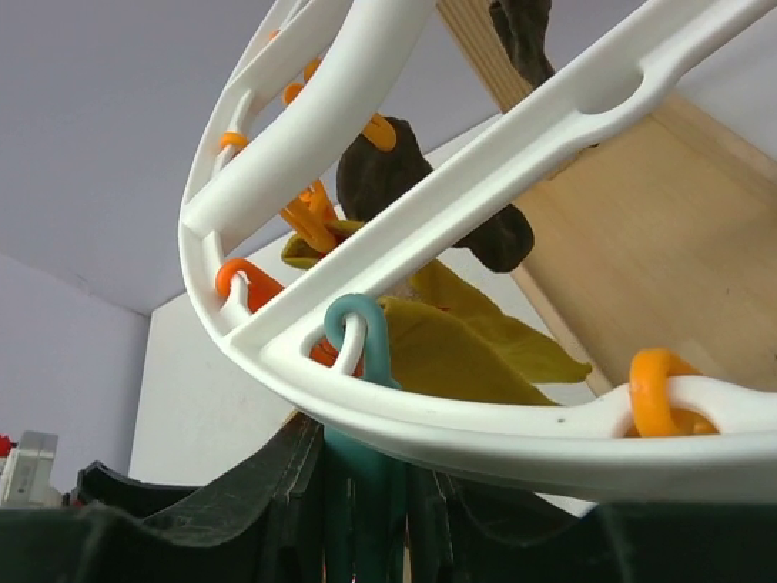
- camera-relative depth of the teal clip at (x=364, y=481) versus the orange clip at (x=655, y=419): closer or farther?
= farther
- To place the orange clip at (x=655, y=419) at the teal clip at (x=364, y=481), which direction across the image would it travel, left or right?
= left
